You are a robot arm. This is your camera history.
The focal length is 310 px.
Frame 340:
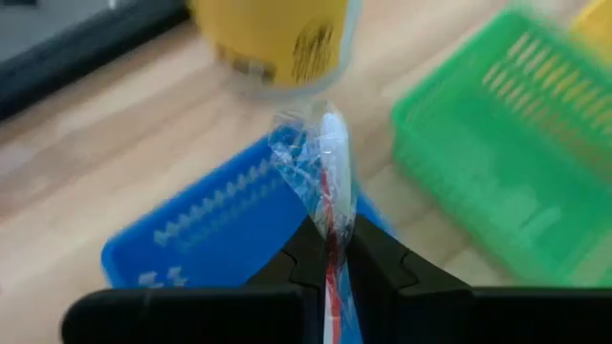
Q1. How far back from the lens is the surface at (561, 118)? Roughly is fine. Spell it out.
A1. one hundred ninety-three millimetres

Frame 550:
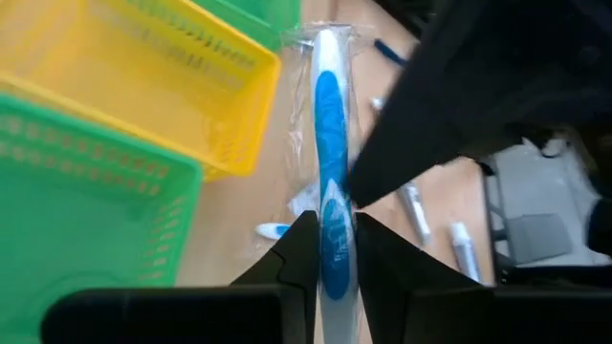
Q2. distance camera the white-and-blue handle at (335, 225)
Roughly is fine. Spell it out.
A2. ninety-three millimetres

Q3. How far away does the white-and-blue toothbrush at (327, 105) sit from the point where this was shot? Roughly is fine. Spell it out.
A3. one hundred one millimetres

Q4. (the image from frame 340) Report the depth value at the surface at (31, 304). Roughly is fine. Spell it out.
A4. one hundred eighty-two millimetres

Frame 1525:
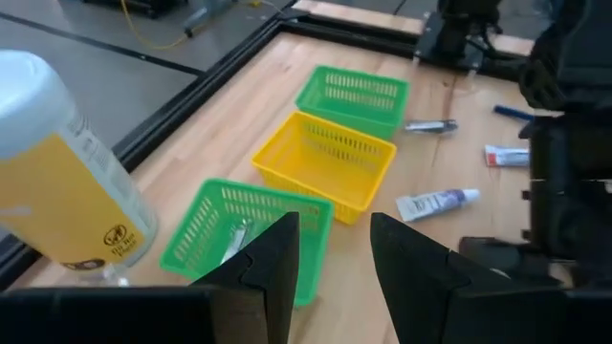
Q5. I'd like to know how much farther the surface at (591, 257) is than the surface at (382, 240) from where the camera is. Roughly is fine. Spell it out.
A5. one hundred seventy-one millimetres

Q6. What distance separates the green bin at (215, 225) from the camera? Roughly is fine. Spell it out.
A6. three hundred seventy-two millimetres

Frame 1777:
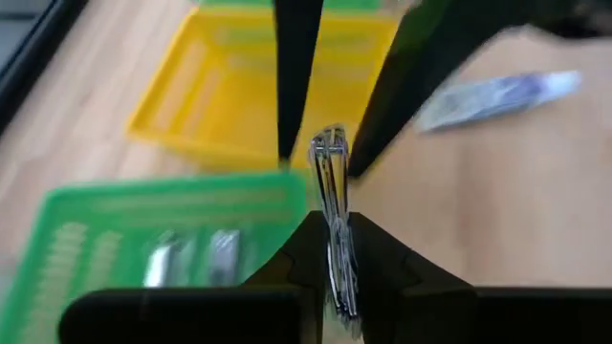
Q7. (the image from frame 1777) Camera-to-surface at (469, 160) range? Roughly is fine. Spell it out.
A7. two hundred eleven millimetres

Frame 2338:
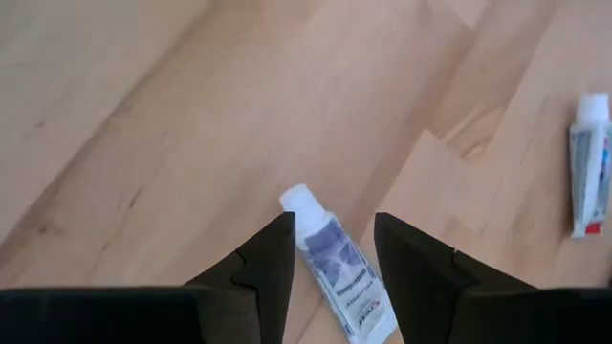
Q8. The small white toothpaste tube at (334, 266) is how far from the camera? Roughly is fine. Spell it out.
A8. one hundred fifty-eight millimetres

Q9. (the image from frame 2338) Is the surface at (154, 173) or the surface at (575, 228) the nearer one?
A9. the surface at (154, 173)

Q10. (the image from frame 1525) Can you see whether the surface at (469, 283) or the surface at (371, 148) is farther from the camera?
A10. the surface at (371, 148)

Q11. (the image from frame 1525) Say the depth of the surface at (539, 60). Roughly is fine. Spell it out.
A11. two hundred seventy-eight millimetres

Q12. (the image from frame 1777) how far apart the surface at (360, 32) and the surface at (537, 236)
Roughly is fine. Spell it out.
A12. one hundred seventy millimetres

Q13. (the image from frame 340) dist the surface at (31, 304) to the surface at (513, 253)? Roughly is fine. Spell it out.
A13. two hundred seventy-one millimetres

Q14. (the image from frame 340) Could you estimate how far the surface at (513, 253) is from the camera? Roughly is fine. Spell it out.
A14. one hundred fifty-three millimetres

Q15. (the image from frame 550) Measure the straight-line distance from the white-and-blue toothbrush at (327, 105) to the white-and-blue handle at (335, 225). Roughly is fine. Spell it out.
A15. thirty-nine millimetres

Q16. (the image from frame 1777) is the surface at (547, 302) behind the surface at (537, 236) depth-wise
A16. no

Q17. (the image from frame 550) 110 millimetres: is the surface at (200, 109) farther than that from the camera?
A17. yes

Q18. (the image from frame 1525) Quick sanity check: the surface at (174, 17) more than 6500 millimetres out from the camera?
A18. no

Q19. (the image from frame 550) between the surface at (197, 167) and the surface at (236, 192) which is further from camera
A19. the surface at (236, 192)

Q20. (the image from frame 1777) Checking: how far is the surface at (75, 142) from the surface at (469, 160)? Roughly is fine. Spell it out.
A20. three hundred thirteen millimetres

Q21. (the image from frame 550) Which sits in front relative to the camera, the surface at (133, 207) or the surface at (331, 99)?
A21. the surface at (331, 99)

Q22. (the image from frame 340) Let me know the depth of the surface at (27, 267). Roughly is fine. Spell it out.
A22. one hundred eighty-eight millimetres

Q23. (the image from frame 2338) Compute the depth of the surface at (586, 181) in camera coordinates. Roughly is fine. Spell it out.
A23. two hundred twenty millimetres

